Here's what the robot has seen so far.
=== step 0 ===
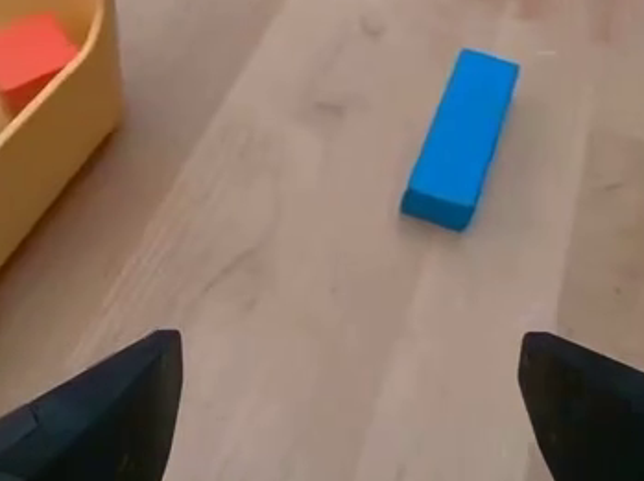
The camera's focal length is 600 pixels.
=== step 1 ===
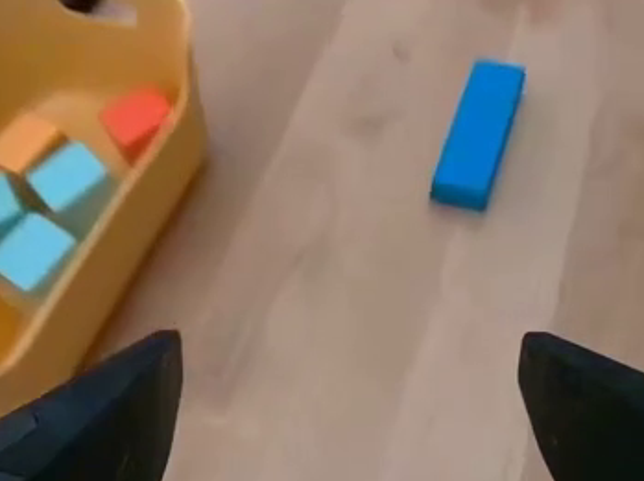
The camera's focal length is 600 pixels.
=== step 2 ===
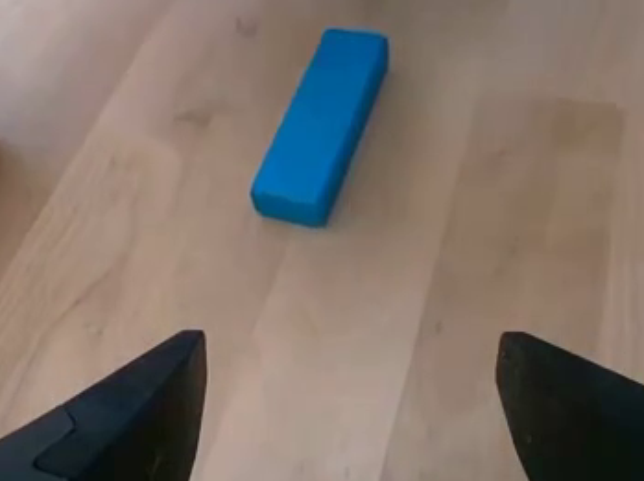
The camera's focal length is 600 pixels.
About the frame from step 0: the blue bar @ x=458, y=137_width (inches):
1.0
